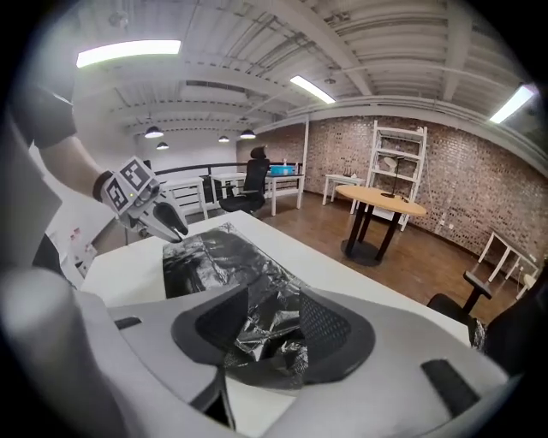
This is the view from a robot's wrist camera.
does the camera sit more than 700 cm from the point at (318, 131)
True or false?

false

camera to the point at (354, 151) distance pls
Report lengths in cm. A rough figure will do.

Roughly 282 cm from the viewpoint.

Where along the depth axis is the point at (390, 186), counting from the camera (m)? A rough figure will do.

Roughly 2.39 m.

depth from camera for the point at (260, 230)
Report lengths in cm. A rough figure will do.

About 43 cm from the camera.

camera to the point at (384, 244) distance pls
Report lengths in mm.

Around 1205 mm.

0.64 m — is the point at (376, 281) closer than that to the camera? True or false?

false

